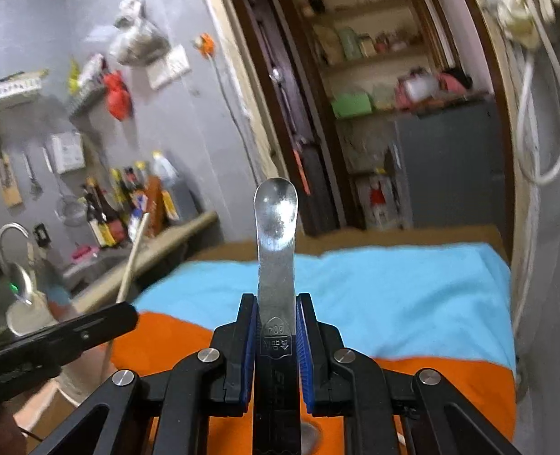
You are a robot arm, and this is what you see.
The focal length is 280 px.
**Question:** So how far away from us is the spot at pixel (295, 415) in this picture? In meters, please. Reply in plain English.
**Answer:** The estimated depth of the spot at pixel (295, 415) from the camera is 0.080 m.

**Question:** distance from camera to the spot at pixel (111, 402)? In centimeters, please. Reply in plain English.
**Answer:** From the lens, the spot at pixel (111, 402) is about 5.3 cm away.

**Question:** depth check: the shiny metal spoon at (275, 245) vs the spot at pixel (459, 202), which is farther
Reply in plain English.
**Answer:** Out of the shiny metal spoon at (275, 245) and the spot at pixel (459, 202), the one further from the camera is the spot at pixel (459, 202).

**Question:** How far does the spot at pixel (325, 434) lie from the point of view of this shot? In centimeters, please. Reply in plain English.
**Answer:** The spot at pixel (325, 434) has a depth from the camera of 16.5 cm.

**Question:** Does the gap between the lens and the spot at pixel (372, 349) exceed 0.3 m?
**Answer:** no

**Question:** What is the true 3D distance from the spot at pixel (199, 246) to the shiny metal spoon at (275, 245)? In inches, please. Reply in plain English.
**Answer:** The estimated distance from the shiny metal spoon at (275, 245) to the spot at pixel (199, 246) is 36.2 in.

